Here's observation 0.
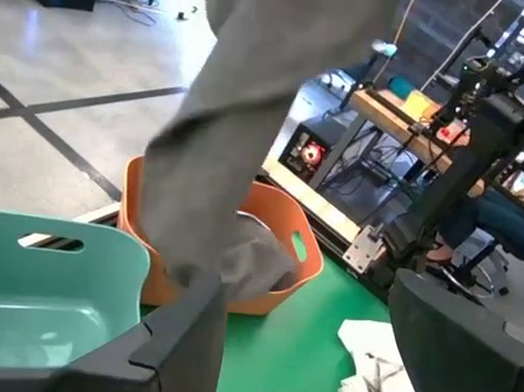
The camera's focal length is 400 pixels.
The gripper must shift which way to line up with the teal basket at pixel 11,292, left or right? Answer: Left
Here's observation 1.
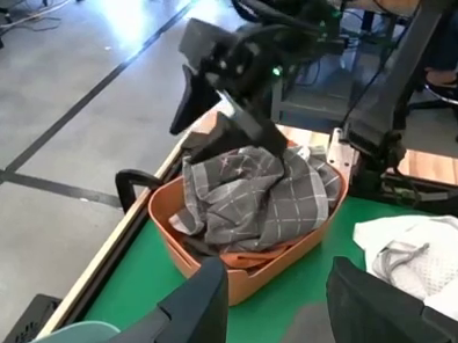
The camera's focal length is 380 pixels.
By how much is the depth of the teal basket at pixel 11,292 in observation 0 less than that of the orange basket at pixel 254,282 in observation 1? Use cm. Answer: 9.9cm
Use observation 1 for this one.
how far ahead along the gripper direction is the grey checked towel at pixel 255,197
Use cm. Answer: 37.9cm
